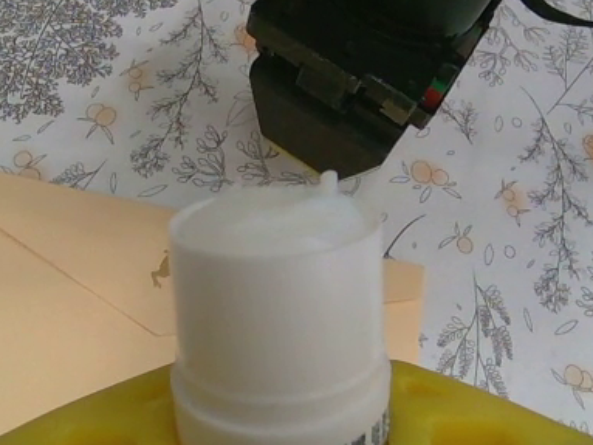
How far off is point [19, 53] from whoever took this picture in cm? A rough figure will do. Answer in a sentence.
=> Seen from the camera, point [19, 53] lies at a depth of 30 cm.
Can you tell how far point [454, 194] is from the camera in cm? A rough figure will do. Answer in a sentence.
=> The depth of point [454, 194] is 31 cm.
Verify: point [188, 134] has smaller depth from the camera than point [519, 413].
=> No.
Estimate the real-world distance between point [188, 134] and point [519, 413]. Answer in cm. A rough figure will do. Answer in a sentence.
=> Point [188, 134] and point [519, 413] sit about 24 cm from each other.
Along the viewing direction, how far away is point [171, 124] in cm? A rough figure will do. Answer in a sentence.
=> Point [171, 124] has a depth from the camera of 30 cm.
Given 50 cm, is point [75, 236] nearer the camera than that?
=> Yes.
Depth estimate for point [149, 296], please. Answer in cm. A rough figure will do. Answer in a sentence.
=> The distance from the camera to point [149, 296] is 26 cm.
